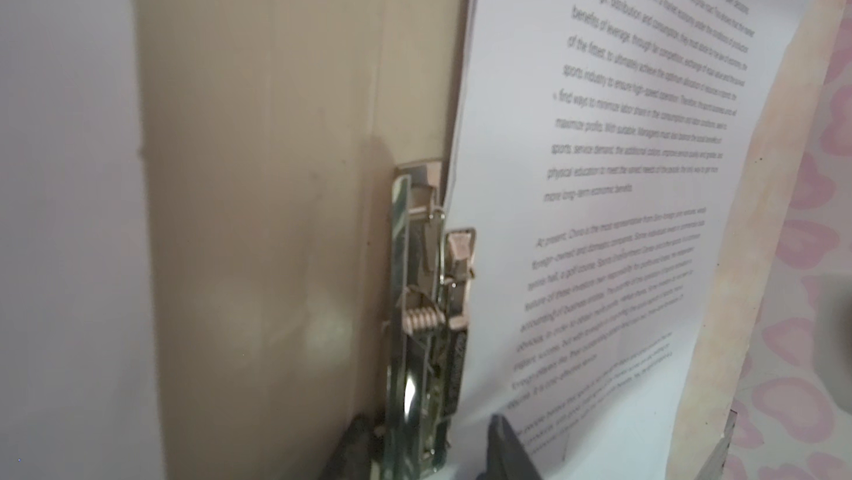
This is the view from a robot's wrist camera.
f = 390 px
Measured against the claw, the folder at x=273, y=106 lies left.
Judging by the wrist camera, the tool tip reaches alignment with the folder at x=273, y=106 by moving up.
From the lens, the folder at x=273, y=106 is about 6.0 cm away.
